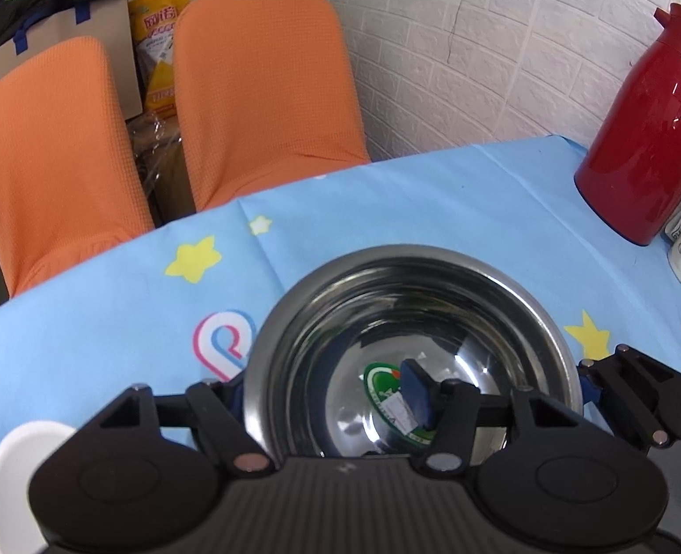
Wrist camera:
Input: From where the camera stands, is pixel column 549, row 385 or the blue cartoon tablecloth seen at column 427, row 205 closer?
Output: pixel column 549, row 385
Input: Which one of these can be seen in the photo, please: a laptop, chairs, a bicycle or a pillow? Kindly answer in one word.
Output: Chairs
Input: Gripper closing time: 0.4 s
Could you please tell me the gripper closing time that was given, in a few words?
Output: 0.4 s
Input: What distance is the steel bowl seen at column 427, row 302 from the camera at? (Unit: m) No need to be exact.
Output: around 0.16m
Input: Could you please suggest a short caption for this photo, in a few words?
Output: Metal bowl on a table
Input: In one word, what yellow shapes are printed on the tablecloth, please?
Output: Stars
